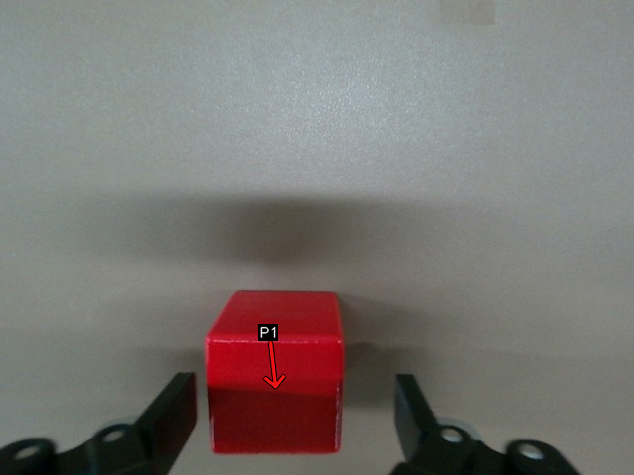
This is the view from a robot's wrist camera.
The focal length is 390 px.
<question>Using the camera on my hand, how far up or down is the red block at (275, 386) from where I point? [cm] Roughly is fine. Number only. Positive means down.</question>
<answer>-1</answer>
